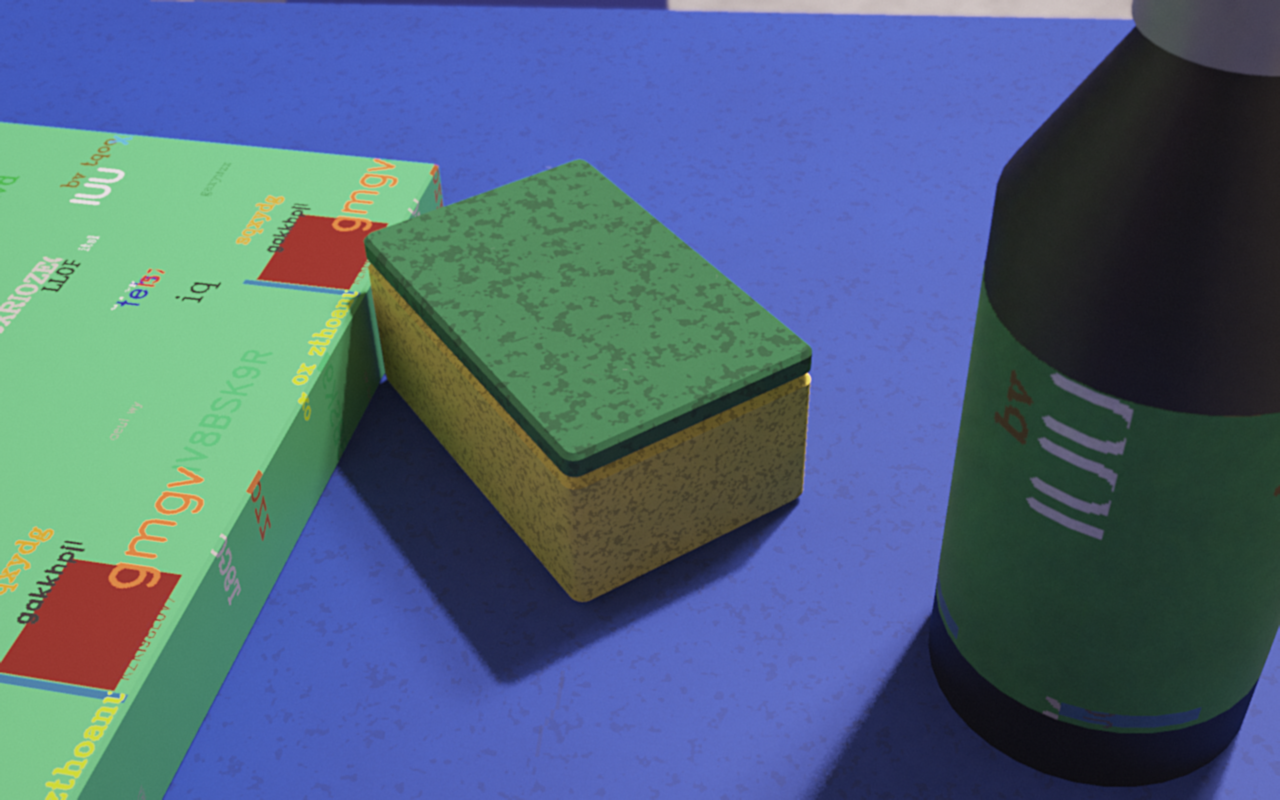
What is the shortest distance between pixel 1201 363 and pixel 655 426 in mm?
104

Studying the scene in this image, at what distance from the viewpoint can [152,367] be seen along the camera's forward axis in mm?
317

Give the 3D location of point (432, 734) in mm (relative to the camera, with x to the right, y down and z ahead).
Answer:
(-37, 60, 278)

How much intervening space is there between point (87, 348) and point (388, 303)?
0.062 m

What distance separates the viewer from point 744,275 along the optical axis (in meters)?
0.382

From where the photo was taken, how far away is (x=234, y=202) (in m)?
0.363

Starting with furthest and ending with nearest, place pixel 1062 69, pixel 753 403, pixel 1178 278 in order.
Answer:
1. pixel 1062 69
2. pixel 753 403
3. pixel 1178 278

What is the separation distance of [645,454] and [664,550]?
0.027m

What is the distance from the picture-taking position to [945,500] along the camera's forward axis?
1.051ft

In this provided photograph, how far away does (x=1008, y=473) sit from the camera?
0.781 ft

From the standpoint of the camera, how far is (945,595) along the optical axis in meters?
0.272

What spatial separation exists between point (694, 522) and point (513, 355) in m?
0.048

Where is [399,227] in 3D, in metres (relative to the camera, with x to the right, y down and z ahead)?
(-0.051, -0.037, 0.330)

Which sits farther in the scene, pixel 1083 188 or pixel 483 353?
pixel 483 353

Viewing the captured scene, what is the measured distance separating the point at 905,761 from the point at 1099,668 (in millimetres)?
41

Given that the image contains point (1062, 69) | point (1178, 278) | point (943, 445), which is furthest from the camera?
point (1062, 69)

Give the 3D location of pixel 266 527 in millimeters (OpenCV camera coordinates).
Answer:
(-72, 24, 298)

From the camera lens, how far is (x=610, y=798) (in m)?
0.266

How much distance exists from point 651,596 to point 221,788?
0.284ft

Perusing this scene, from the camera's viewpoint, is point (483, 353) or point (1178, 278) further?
point (483, 353)

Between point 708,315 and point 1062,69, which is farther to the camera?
point 1062,69

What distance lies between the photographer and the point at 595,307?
30.7 cm

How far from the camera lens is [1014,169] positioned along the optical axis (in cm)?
22.7
